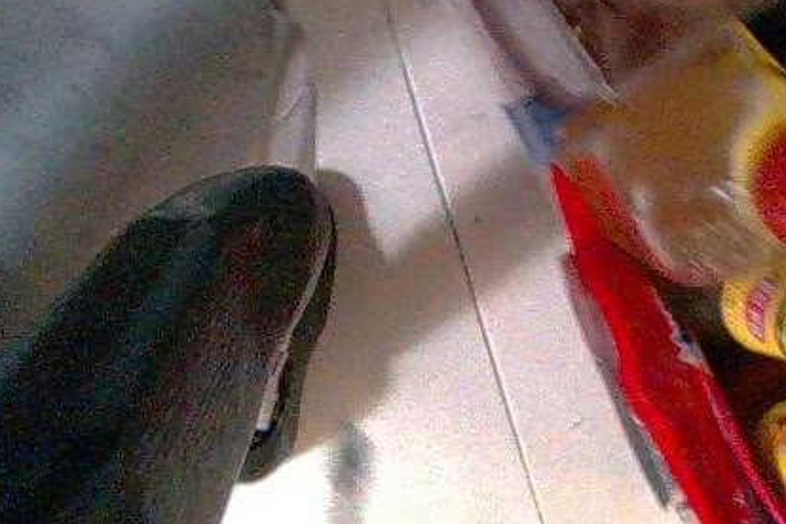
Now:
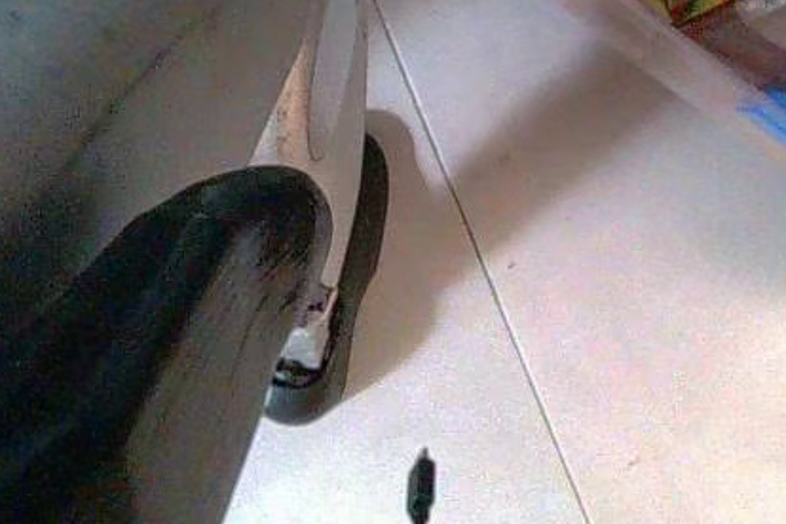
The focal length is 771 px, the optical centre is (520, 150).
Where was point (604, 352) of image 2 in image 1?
[540, 324]
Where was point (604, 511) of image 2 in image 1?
[527, 478]
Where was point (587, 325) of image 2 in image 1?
[526, 297]
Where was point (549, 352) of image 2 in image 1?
[487, 319]
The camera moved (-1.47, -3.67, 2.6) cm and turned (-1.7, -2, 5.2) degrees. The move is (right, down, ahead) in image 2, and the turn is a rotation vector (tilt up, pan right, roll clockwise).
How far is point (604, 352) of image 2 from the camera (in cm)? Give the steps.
In image 1: (540, 324)
Lens distortion: small
With the camera's turn undone = (540, 324) rotated by (1.7, 2, -5.2) degrees = (581, 297)
Shift in y = 297 − 352 = -55 px
Pixels from centre = 297 − 150 = 147 px
Depth = (focal length × move down − pixels from centre × move ahead) ÷ shift = (771 × (-3.67) − 147 × 2.6) ÷ (-55) = (-2829.57 − 382.2) ÷ (-55) = -3211.77 ÷ (-55) = 58.4 cm
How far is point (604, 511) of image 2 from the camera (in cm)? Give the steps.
In image 1: (527, 478)
Lens distortion: small
With the camera's turn undone = (527, 478) rotated by (1.7, 2, -5.2) degrees = (582, 449)
Shift in y = 449 − 511 = -62 px
Pixels from centre = 449 − 150 = 299 px
Depth = (focal length × move down − pixels from centre × move ahead) ÷ shift = (771 × (-3.67) − 299 × 2.6) ÷ (-62) = (-2829.57 − 777.4) ÷ (-62) = -3606.97 ÷ (-62) = 58.2 cm
